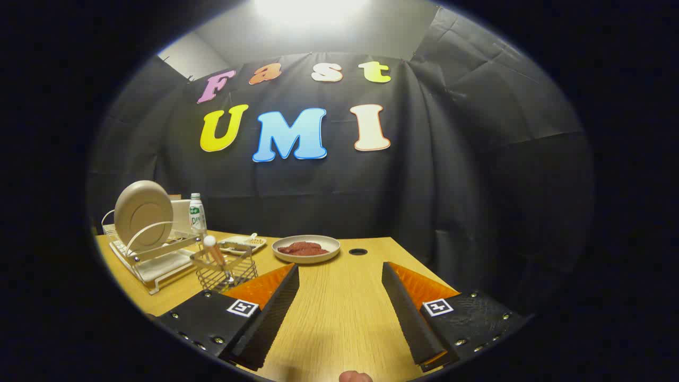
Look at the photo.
Query: I want to know how far the shallow bowl near (306,248) is from the camera.
Result: The depth is 47.4 cm.
Query: Taking the spot at (488,149) as the reference, how far behind it is the spot at (446,155) in depth?
Result: The spot at (446,155) sits 17.5 cm further back.
Query: What's the distance to the spot at (341,109) from the camera position?
Result: Maybe 73.9 cm.
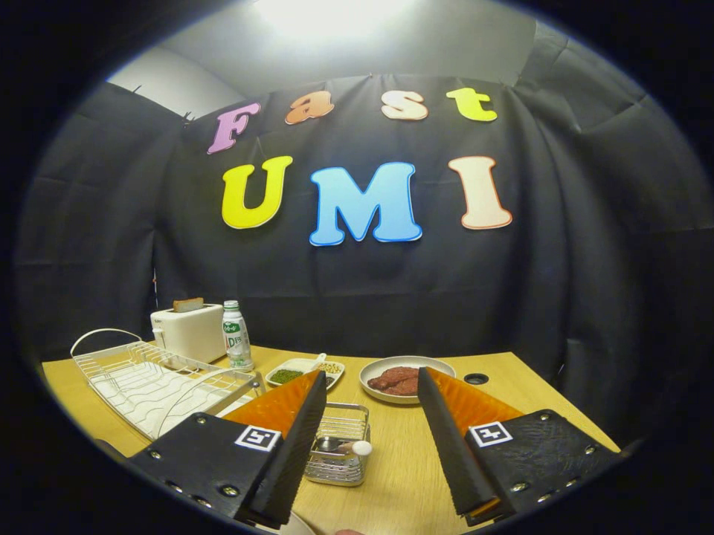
Query: I want to know how far the spot at (388,348) is from the camera.
Result: The depth is 69.3 cm.
Query: What's the distance to the spot at (480,172) from the camera position?
Result: Maybe 66.1 cm.
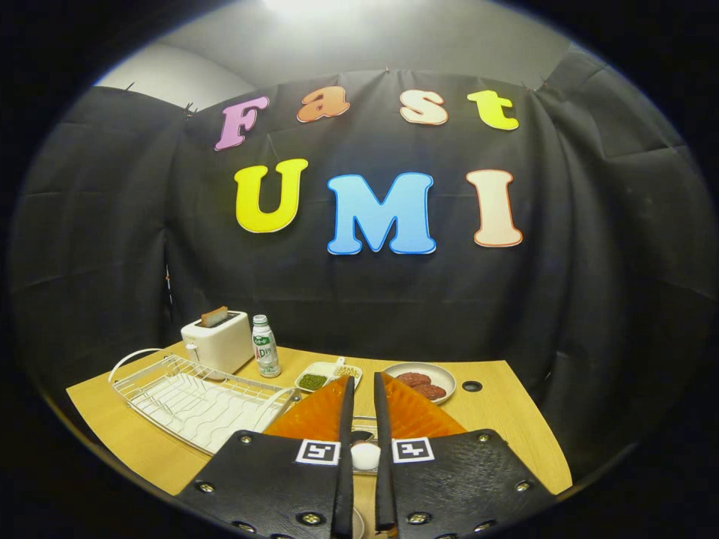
Query: I want to know how far the small bottle near (264,346) is from the camera.
Result: The depth is 55.3 cm.
Query: What's the distance to the spot at (553,299) from the camera position?
Result: Maybe 62.2 cm.
